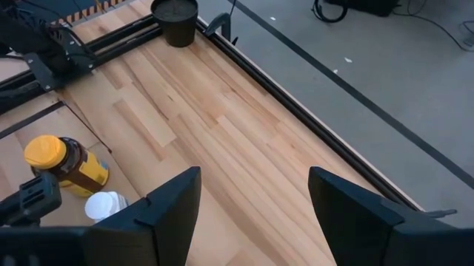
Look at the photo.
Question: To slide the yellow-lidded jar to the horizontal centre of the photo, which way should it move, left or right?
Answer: right

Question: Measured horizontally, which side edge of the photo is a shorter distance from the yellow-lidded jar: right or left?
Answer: left

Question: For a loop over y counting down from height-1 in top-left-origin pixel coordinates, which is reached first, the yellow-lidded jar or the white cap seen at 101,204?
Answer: the white cap

